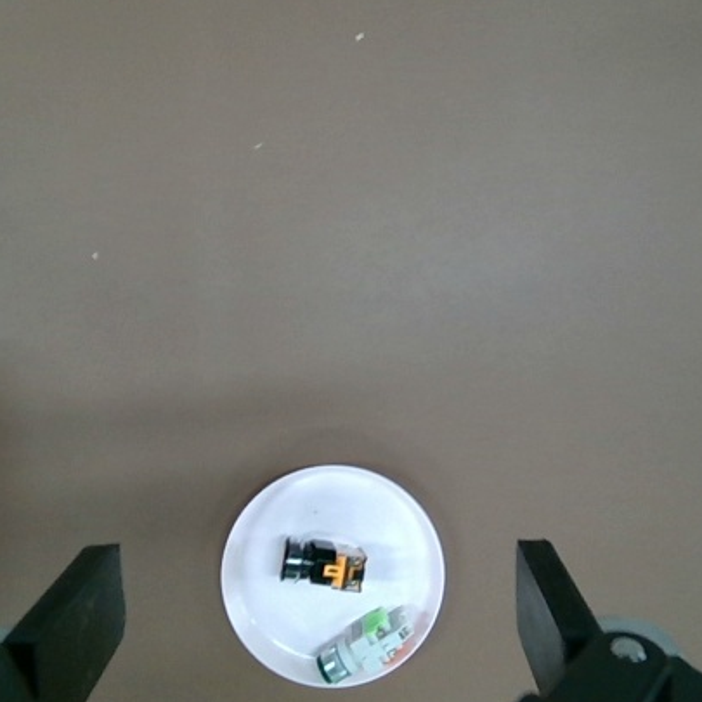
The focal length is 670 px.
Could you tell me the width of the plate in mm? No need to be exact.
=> 186 millimetres
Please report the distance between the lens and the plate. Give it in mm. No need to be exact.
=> 563 millimetres
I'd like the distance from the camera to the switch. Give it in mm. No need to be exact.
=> 535 millimetres
